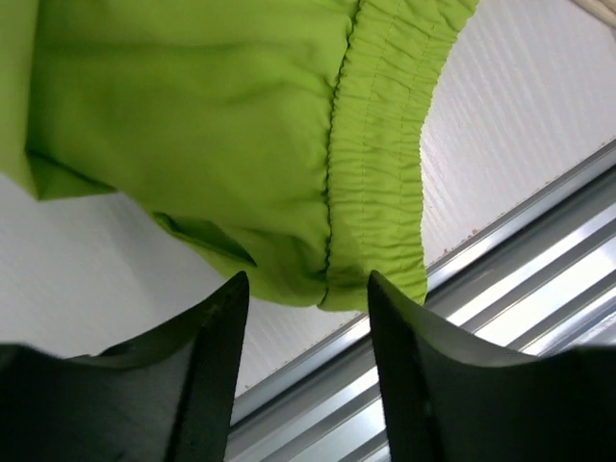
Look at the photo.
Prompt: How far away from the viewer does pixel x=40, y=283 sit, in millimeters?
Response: Estimated at 160 mm.

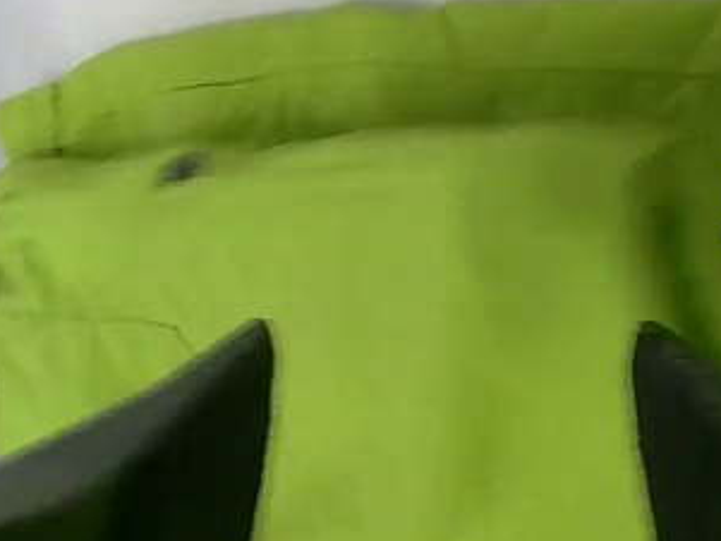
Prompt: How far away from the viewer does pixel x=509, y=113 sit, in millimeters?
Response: Estimated at 353 mm.

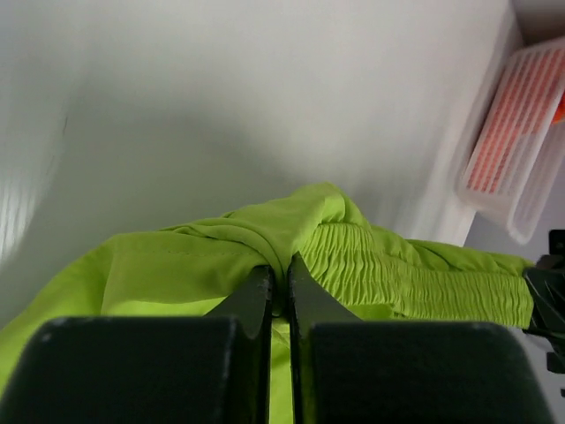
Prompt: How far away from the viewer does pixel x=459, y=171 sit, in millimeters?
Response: Estimated at 610 mm.

